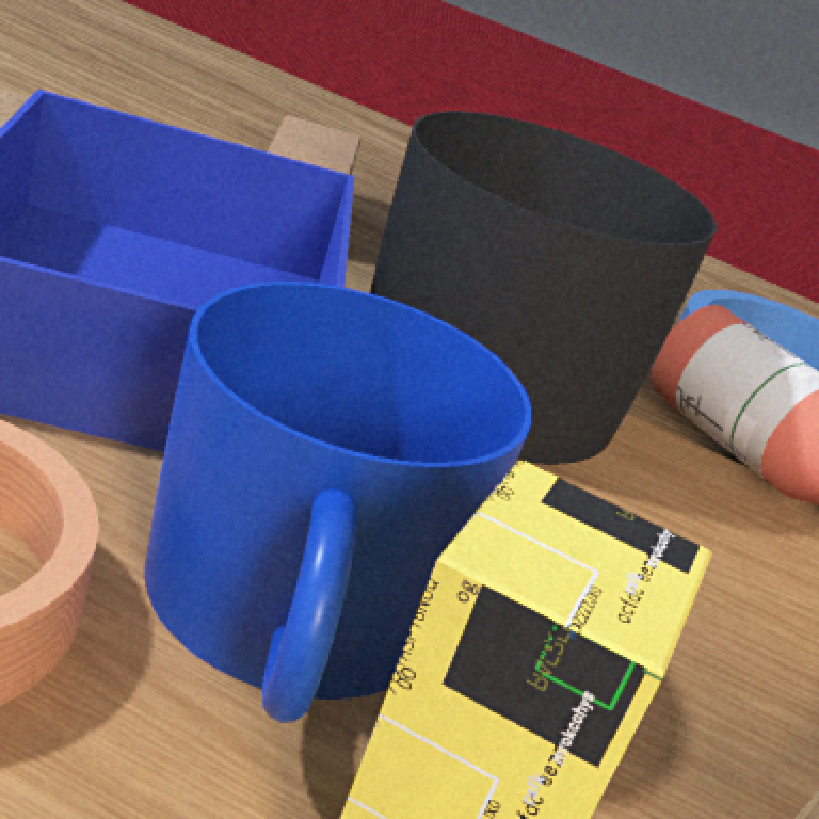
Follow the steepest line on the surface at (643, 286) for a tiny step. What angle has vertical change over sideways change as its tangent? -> 89°.
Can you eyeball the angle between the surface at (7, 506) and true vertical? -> 0°.
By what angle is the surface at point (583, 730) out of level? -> 90°.
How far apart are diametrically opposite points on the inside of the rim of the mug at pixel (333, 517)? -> 8.2 cm.
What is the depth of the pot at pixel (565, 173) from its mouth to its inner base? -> 8.6 cm.
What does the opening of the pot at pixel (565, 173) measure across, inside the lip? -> 10.9 cm.
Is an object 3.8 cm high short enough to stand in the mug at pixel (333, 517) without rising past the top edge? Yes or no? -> Yes.
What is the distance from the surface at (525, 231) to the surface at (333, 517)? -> 16.0 cm.
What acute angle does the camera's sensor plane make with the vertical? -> 28°.
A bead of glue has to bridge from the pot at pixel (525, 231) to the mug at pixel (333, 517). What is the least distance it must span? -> 6.3 cm.
